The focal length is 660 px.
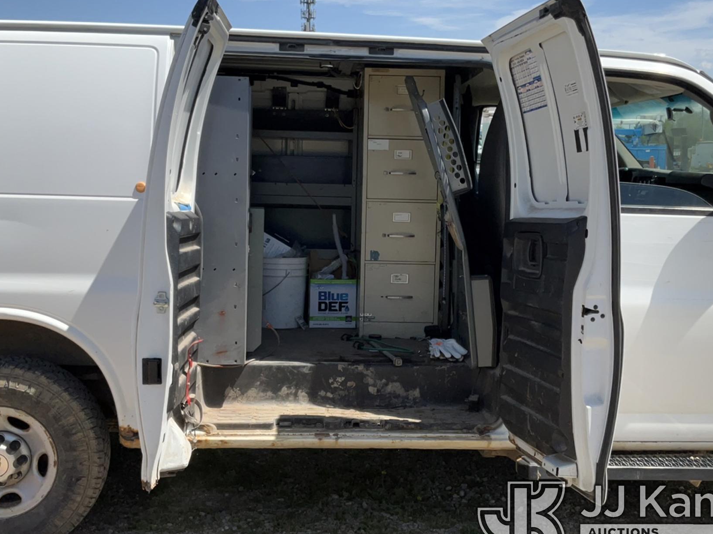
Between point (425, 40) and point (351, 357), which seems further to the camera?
point (351, 357)

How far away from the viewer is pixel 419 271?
4.94 m

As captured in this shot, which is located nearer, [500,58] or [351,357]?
[500,58]

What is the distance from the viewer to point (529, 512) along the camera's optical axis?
3583 mm

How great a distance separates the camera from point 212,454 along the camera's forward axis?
4.19 metres

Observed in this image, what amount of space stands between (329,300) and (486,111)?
1908 millimetres

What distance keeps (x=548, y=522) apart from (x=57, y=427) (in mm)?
2532

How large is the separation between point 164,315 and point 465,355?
189cm

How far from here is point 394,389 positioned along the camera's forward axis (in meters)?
3.80

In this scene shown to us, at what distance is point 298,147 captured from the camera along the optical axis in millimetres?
5807

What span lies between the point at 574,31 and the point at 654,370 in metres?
1.62

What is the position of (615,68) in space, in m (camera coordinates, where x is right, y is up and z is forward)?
(1.29, 1.00, 3.25)

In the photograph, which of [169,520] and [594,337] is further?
[169,520]

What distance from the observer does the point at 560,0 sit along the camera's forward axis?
8.17 feet

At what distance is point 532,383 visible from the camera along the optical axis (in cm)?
294

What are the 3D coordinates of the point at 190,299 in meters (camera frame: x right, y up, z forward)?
(-0.80, -0.15, 3.19)

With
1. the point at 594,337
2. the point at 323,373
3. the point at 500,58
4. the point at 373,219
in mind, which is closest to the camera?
the point at 594,337

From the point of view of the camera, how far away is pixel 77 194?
290cm

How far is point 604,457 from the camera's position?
104 inches

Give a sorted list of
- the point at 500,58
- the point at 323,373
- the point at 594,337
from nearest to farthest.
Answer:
the point at 594,337 → the point at 500,58 → the point at 323,373

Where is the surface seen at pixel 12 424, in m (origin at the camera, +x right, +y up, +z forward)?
(-1.58, -0.72, 3.05)

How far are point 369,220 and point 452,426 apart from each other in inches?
78.4

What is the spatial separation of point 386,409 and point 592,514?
1278 mm
